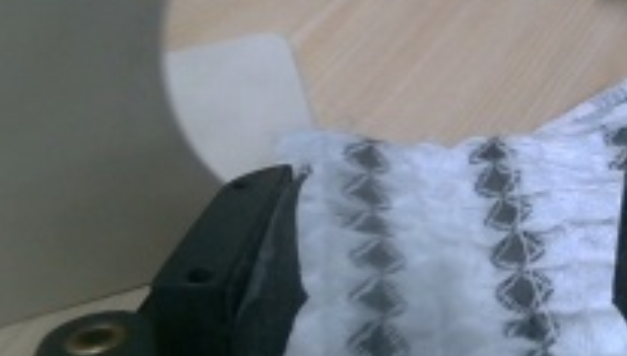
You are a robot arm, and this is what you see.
<question>Looking at this photo, what's the depth of the spot at (187, 19)? (in m) Digits only.</question>
<answer>0.244</answer>
<question>I need to know which of the spot at (117, 324) and the spot at (488, 162) is farther from the camera.</question>
<answer>spot at (488, 162)</answer>
<question>what is distance of the spot at (19, 351) to the camera
(in m) Digits only.</question>
<answer>0.177</answer>
